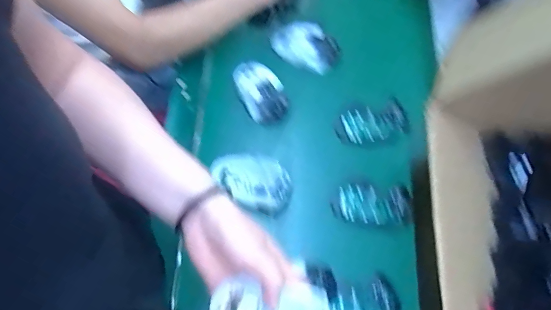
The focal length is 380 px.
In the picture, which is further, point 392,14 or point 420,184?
point 392,14

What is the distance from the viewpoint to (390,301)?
513 mm

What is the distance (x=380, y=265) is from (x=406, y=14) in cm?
49.4

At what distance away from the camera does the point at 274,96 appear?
24.50 inches

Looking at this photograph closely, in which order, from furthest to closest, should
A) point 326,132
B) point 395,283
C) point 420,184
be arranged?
point 326,132 > point 420,184 > point 395,283

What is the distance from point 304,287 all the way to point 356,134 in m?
0.342

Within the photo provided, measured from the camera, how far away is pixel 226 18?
0.678 m

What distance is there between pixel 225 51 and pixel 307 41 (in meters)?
0.146

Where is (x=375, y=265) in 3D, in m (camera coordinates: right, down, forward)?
(0.139, 0.155, 0.532)

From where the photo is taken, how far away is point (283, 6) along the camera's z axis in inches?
29.08

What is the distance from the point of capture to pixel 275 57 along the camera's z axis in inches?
26.96

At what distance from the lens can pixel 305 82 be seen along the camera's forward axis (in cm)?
68.3

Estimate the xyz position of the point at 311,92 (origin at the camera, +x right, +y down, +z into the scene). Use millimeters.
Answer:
(62, -109, 686)

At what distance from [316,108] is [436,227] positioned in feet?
1.015

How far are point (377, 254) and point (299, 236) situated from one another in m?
0.112

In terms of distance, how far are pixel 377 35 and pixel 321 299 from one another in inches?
23.22

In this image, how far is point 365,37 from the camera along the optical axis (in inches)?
30.64

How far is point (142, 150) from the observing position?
0.345 m

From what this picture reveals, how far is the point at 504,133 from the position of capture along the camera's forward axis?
1.836 feet

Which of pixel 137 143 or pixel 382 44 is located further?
pixel 382 44

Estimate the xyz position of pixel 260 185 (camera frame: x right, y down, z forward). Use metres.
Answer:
(-0.022, 0.045, 0.559)

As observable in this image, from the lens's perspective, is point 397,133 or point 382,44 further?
point 382,44

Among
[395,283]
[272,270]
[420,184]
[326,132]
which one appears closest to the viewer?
[272,270]
